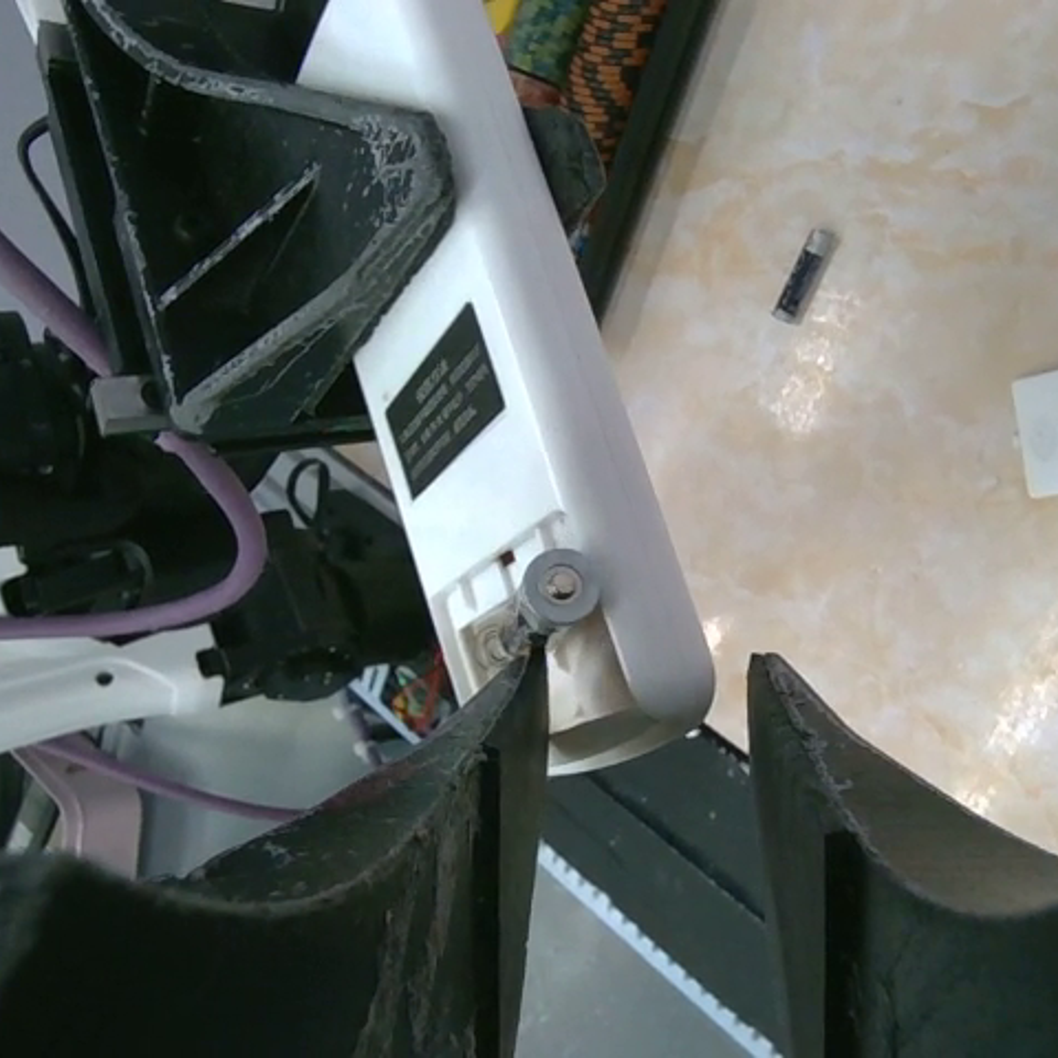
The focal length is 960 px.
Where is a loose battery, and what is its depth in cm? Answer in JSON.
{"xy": [803, 276], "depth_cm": 43.3}
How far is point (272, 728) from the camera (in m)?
0.674
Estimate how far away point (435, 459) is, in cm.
15.3
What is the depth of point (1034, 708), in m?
0.392
